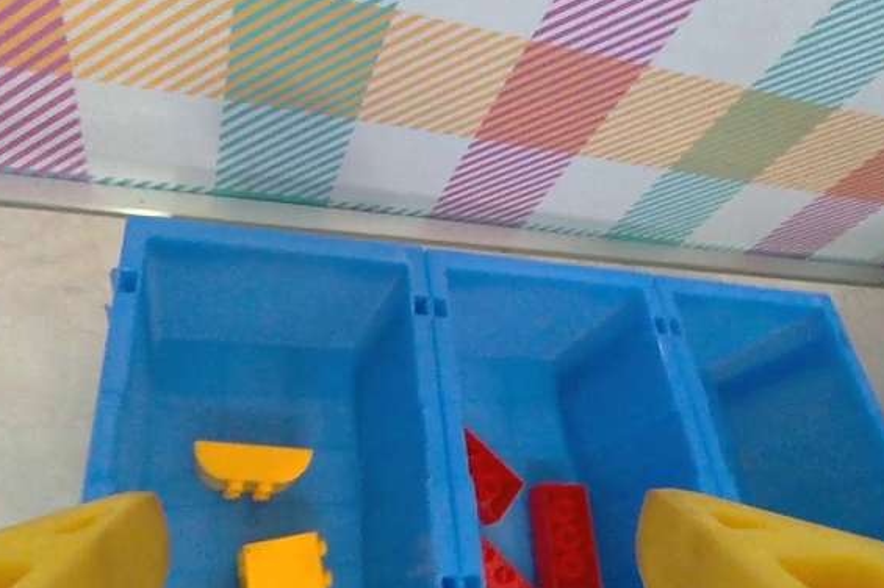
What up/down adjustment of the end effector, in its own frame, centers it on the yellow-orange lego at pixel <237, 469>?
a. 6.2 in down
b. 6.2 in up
a
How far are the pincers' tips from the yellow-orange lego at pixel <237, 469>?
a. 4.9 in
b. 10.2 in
b
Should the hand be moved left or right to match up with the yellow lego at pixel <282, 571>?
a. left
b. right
a
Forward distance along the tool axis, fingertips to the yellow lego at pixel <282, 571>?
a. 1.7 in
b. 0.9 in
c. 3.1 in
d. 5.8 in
d
